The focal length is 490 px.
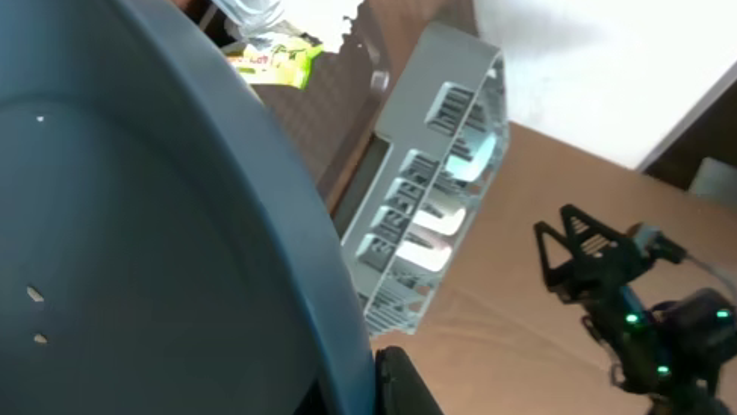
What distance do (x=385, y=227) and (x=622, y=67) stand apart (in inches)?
18.10

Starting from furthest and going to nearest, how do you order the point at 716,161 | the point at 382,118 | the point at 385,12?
the point at 716,161 → the point at 382,118 → the point at 385,12

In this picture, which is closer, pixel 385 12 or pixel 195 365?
pixel 195 365

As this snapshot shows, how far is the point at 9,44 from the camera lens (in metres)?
0.108

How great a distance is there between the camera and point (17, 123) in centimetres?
12.0

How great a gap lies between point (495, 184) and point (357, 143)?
0.649 m

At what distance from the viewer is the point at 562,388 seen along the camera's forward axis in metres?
1.058

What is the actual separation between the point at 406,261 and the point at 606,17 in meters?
0.522

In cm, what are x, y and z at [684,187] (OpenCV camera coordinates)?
(70.8, -4.6, 110.3)

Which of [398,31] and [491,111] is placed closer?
[398,31]

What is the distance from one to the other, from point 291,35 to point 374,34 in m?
0.183

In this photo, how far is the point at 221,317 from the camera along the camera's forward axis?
119 mm

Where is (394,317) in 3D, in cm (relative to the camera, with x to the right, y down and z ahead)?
(5.0, 21.4, 96.9)

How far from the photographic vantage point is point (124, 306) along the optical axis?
13.1 cm

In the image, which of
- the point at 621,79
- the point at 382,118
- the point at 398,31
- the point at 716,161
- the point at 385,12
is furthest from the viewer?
the point at 716,161

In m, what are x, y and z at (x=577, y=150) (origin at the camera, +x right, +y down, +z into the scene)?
(0.484, -0.132, 1.144)

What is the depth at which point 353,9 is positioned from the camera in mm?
391

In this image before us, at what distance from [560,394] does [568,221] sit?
2.157ft

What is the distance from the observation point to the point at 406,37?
0.594 meters

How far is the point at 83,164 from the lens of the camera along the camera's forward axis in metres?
0.119

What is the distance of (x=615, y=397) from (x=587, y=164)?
0.507 m

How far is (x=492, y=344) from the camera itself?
1.104 meters
